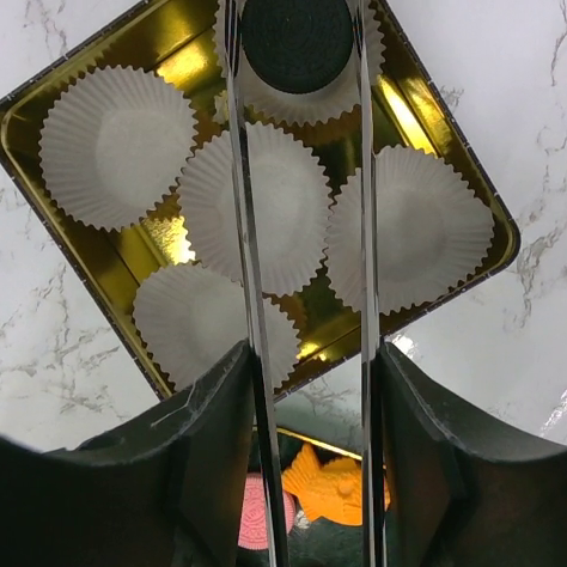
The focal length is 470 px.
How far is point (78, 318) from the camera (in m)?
0.259
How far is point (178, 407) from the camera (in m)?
0.093
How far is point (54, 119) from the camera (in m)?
0.213
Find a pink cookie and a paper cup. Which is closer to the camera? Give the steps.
Pink cookie: at (252, 537), depth: about 26.1 cm
Paper cup: at (116, 142), depth: about 22.2 cm
Depths: 22.2 < 26.1
Answer: paper cup
